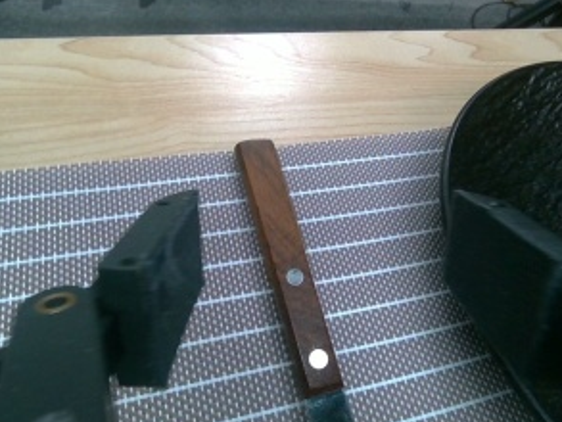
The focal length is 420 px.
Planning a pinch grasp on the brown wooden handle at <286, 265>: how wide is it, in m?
0.014 meters.
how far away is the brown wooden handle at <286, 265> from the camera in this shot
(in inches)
5.6 inches.
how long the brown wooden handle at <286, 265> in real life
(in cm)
9.6 centimeters.
